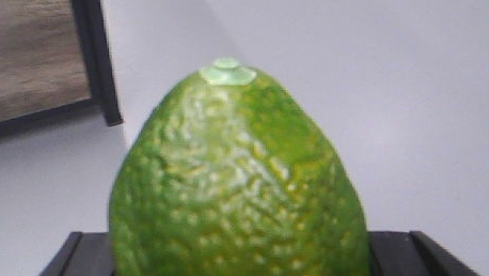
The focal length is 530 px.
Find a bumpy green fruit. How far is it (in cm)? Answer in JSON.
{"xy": [239, 229], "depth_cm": 10.0}
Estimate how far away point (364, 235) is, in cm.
11.7
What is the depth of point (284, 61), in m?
1.797
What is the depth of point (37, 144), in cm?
147.6
